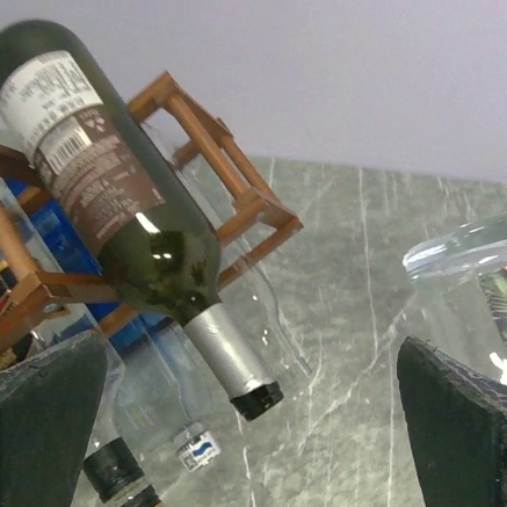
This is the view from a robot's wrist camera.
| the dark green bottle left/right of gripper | Left. |
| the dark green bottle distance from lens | 11.2 inches. |
